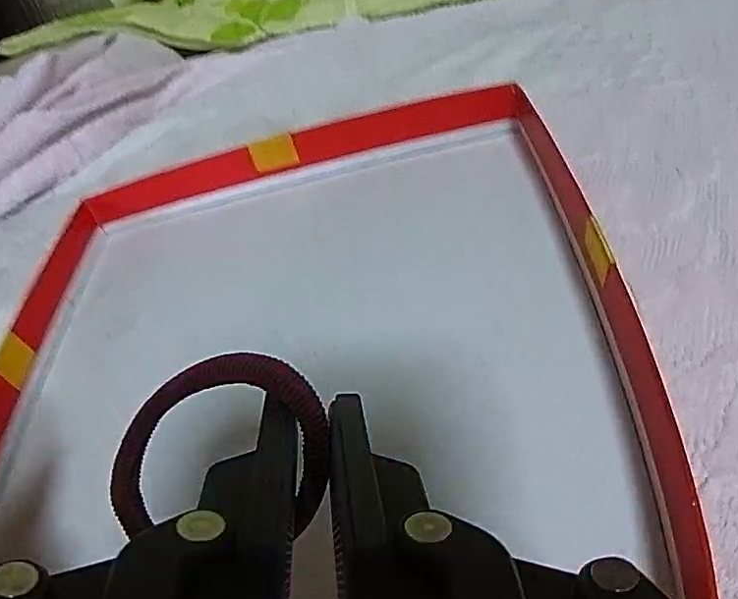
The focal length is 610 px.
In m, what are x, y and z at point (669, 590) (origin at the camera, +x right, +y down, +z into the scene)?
(0.086, 0.083, 0.141)

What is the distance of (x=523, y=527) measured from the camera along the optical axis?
169mm

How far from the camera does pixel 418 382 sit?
0.705ft

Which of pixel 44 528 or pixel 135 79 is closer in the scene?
pixel 44 528

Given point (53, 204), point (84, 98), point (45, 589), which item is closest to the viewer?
point (45, 589)

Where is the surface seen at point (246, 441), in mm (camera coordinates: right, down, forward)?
(-44, 52, 213)

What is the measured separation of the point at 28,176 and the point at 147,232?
23.9cm

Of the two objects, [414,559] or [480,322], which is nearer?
[414,559]

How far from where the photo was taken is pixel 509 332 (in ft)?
0.72

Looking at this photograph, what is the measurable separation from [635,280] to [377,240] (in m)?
0.12

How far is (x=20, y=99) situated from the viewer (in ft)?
1.52

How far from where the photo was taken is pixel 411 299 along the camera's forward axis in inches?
9.59

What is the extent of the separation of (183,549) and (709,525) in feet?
0.53

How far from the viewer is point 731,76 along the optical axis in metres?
0.31

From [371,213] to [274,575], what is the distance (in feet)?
0.75

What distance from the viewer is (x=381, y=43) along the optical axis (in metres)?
0.46

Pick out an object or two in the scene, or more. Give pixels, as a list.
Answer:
- dark maroon ring bracelet (187, 385)

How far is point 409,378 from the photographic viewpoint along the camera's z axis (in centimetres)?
21.7
